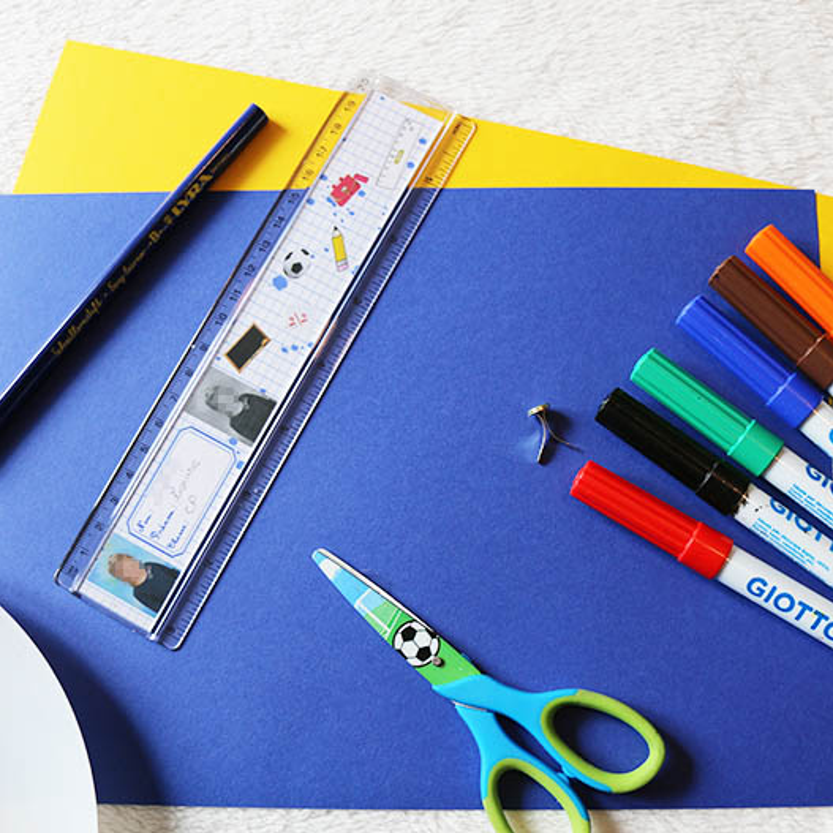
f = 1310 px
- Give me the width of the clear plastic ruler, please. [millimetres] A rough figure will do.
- approximately 47 mm
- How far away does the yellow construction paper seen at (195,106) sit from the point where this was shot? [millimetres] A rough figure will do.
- approximately 468 mm
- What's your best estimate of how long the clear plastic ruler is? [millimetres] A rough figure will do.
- approximately 207 mm
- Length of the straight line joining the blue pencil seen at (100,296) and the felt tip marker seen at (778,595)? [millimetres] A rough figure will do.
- approximately 252 mm
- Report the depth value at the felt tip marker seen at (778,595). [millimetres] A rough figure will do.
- approximately 434 mm
